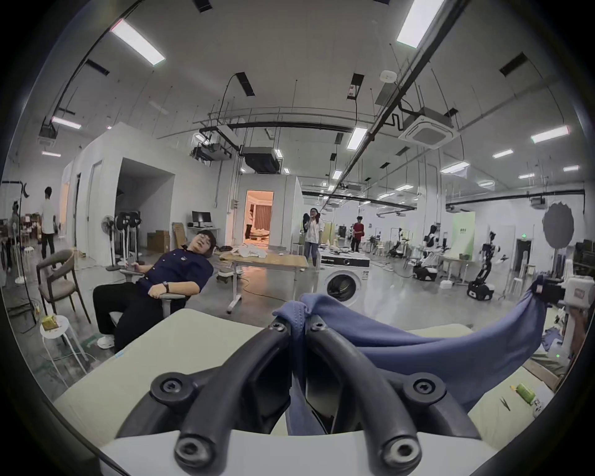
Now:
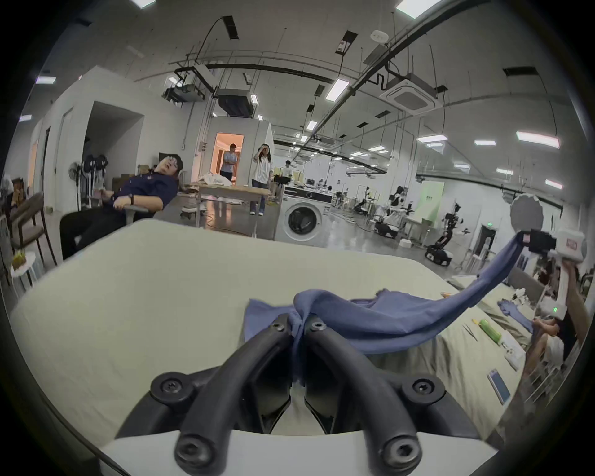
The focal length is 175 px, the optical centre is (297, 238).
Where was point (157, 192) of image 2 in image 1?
[192, 276]
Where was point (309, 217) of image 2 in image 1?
[347, 280]
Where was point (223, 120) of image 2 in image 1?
[252, 177]
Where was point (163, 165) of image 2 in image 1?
[195, 243]
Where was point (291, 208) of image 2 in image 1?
[329, 276]
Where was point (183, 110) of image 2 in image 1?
[212, 169]
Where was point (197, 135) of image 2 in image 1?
[228, 193]
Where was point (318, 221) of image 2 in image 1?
[357, 286]
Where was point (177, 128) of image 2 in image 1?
[208, 186]
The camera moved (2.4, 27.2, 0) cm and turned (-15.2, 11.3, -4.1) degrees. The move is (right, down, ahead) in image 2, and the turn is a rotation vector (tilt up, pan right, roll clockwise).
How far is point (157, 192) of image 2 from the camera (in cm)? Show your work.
In image 1: (192, 276)
Lens distortion: too large to triangulate
Depth ≈ 100.7 cm
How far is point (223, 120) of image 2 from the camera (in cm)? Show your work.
In image 1: (252, 177)
Lens distortion: too large to triangulate
Depth ≈ 546.8 cm
